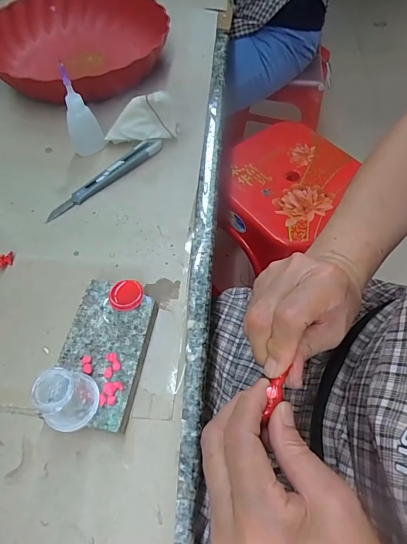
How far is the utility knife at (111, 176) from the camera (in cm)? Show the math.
Opposite edges: (46, 221), (162, 140)
True size parallel to the image plane ≈ 15.1 cm
Size in the image = √((162 − 46)² + (221 − 140)²) = 141 px
Focal length ≈ 350 px
Depth = focal length × true size ÷ size in the image = 350 × 15.1 ÷ 141 = 37.5 cm
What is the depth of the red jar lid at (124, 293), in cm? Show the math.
Opposite edges: (109, 295), (143, 295)
True size parallel to the image plane ≈ 2.9 cm
Size in the image = 143 − 109 = 34 px
Depth = focal length × true size ÷ size in the image = 350 × 2.9 ÷ 34 = 29.9 cm
